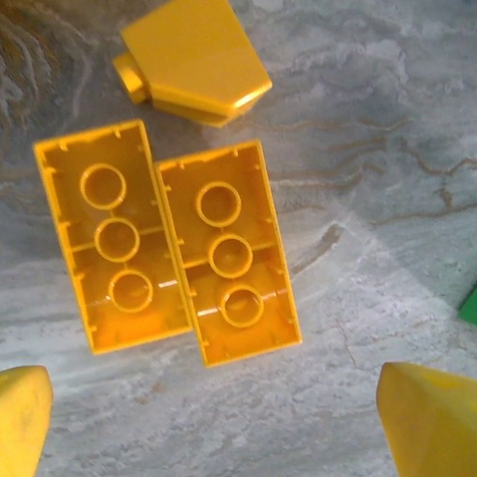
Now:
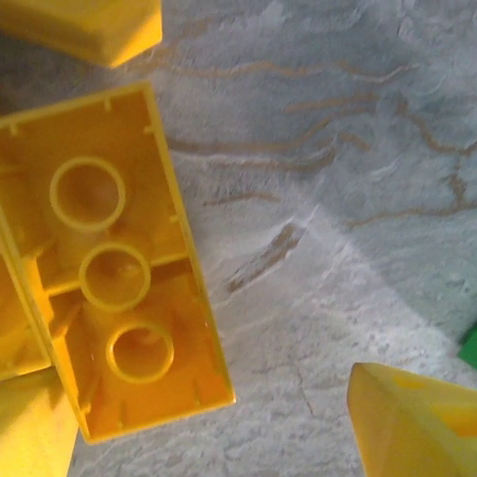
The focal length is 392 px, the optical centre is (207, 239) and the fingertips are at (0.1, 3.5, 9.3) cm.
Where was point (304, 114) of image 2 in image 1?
[339, 152]
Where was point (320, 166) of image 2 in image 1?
[352, 186]
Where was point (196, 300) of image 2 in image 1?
[280, 272]
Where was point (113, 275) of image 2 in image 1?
[227, 255]
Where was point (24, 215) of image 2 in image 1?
[178, 217]
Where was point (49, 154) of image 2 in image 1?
[197, 180]
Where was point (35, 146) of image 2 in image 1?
[188, 175]
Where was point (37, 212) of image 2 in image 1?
[184, 216]
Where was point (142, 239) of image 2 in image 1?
[247, 233]
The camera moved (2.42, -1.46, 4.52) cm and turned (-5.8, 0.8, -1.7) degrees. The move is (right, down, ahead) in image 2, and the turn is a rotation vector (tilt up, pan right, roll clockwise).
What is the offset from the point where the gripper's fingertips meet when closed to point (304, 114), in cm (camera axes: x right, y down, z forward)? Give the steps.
Same point in image 1: (339, 152)
Lens distortion: small
Without the rotation = (339, 152) rotated by (5.8, -0.8, 1.7) degrees = (340, 114)
Disparity in x = 340 - 304 = 36 px
Pixels from centre = 340 - 207 = 133 px
Depth = (focal length × move right - pixels from centre × move ahead) / disparity = (392 × 2.42 - 133 × 4.52) / 36 = (948.64 - 601.16) / 36 = 347.48 / 36 = 9.7 cm
Right of the camera = (x - centre x) × depth / focal length = (304 - 207) × 9.7 / 392 = 2.4 cm
Down from the camera = (y - centre y) × depth / focal length = (114 - 239) × 9.7 / 392 = -3.1 cm
From the fingertips = (right, down, depth) - fingertips = (2.4, -3.1, 9.7) - (0.1, 3.5, 9.3) = (2.3, -6.6, 0.4) cm
Would the fingertips close on that exact spot? no
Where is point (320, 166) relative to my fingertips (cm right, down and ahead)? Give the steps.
Same point in image 1: (352, 186)
Lens distortion: small
Without the rotation = (352, 186) rotated by (5.8, -0.8, 1.7) degrees = (351, 150)
Disparity in x = 351 - 320 = 31 px
Pixels from centre = 351 - 207 = 144 px
Depth = (focal length × move right - pixels from centre × move ahead) / disparity = (392 × 2.42 - 144 × 4.52) / 31 = (948.64 - 650.88) / 31 = 297.76 / 31 = 9.6 cm
Right of the camera = (x - centre x) × depth / focal length = (320 - 207) × 9.6 / 392 = 2.8 cm
Down from the camera = (y - centre y) × depth / focal length = (166 - 239) × 9.6 / 392 = -1.8 cm
From the fingertips = (right, down, depth) - fingertips = (2.8, -1.8, 9.6) - (0.1, 3.5, 9.3) = (2.7, -5.3, 0.3) cm
Would the fingertips close on that exact spot? no
